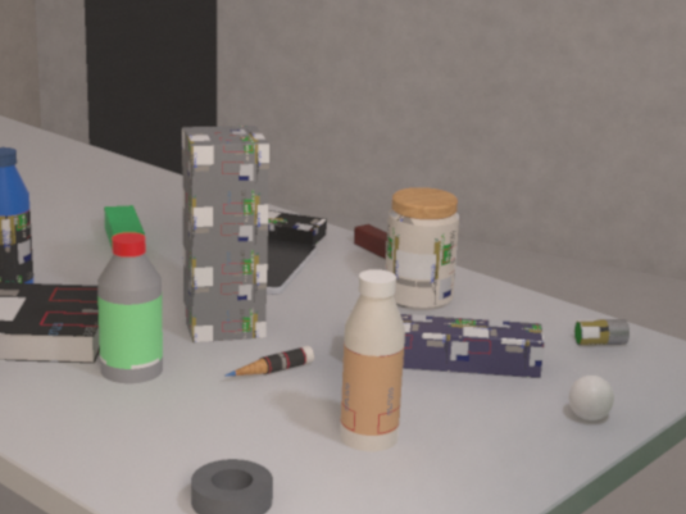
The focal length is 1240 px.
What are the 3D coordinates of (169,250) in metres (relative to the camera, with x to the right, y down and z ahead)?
(-0.205, -0.008, 1.464)

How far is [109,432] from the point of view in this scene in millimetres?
1046

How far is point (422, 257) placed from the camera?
129.5 cm

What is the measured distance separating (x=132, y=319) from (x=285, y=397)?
0.154 meters

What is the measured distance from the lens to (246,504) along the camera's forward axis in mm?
921

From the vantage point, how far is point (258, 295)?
1.222 metres

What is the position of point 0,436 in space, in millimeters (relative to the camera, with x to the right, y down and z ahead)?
(-286, 150, 1033)

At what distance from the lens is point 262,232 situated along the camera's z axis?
1199 millimetres

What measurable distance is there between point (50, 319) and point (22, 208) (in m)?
0.154

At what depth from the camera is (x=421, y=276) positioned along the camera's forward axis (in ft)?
4.274

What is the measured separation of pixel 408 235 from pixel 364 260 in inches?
6.85

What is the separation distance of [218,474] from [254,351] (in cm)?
26.3

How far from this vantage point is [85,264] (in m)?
1.411

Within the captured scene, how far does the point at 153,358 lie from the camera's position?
1.136 m

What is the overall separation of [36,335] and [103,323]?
3.12 inches

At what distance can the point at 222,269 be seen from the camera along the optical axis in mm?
1203

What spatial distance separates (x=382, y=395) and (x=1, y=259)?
49.0 cm

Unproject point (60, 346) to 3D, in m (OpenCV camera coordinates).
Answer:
(-0.266, 0.085, 1.165)
